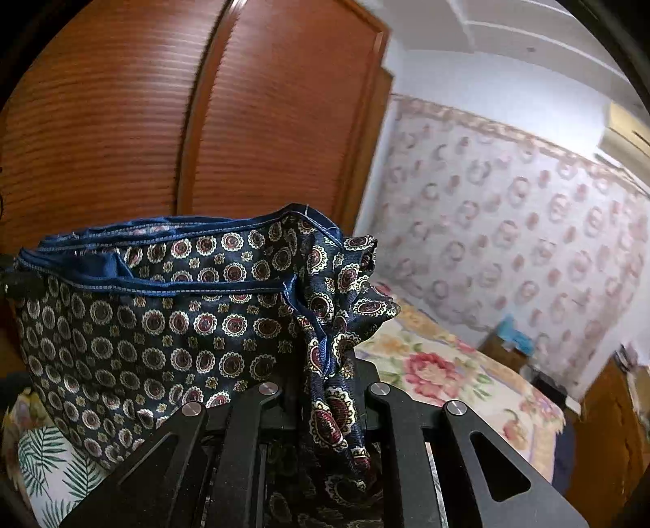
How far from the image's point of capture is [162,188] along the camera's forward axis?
0.553 m

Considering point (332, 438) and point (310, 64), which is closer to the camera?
point (332, 438)

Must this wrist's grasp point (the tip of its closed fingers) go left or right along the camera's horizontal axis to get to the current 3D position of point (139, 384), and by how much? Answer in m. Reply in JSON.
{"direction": "left", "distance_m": 0.111}

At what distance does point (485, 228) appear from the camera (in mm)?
1403

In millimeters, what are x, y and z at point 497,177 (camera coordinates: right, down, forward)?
(1130, -660, 1274)

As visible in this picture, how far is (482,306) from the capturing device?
1485 mm

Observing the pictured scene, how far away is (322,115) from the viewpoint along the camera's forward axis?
0.805 m

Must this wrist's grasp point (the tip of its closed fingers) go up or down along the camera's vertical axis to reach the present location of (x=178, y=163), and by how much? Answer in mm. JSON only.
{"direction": "up", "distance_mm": 346}

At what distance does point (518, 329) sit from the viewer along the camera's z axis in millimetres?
1314

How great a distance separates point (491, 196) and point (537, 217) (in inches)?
13.75

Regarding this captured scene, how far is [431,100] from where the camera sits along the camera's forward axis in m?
1.433

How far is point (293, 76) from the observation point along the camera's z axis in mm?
632

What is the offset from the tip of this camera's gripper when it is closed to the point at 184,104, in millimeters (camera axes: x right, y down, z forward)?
(-360, -489, 341)

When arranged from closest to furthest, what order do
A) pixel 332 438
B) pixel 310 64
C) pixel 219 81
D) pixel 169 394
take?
1. pixel 332 438
2. pixel 169 394
3. pixel 219 81
4. pixel 310 64

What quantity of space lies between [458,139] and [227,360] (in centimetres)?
189.4

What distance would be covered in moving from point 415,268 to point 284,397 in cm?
185.6

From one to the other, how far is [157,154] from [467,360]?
50.15 inches

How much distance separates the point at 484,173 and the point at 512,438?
1519 mm

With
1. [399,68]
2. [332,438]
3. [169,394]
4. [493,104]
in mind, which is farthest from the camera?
[399,68]

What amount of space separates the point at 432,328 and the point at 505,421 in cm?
53.5

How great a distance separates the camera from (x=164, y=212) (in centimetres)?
59.1

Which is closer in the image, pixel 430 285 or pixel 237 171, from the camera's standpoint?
pixel 237 171

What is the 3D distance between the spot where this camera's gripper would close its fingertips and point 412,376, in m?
0.738

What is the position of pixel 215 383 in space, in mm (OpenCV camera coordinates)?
(-57, 56, 120)

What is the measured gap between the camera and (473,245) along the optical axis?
1482 mm

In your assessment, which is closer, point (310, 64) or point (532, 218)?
point (310, 64)

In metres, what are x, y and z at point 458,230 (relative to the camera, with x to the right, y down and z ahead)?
(0.921, -0.325, 1.535)
